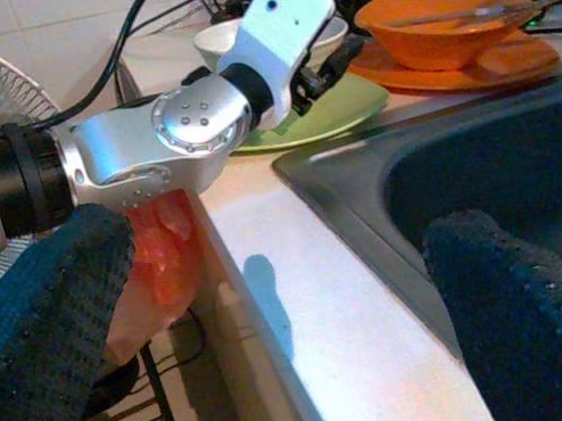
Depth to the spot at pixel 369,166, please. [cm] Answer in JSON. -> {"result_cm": 36}
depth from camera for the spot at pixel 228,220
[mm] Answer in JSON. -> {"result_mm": 318}
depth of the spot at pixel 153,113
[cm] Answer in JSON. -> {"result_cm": 28}
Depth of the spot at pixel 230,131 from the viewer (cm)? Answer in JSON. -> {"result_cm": 29}
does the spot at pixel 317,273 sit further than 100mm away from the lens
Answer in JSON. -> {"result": true}
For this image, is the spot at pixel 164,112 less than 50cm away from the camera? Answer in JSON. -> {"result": true}
